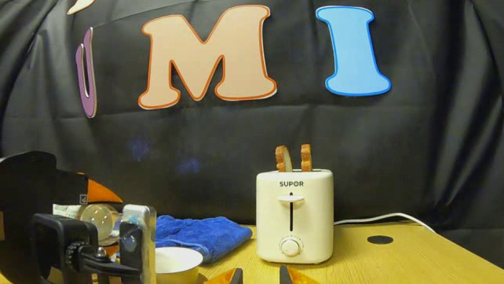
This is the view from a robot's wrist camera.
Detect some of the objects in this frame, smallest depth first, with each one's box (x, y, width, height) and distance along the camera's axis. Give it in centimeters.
1. white toaster: [256, 169, 78, 95], 37.1 cm
2. blue towel: [155, 215, 97, 49], 41.5 cm
3. colorful letter cutout: [316, 6, 75, 90], 54.7 cm
4. colorful letter cutout: [138, 5, 139, 104], 57.0 cm
5. colorful letter cutout: [75, 28, 22, 90], 58.7 cm

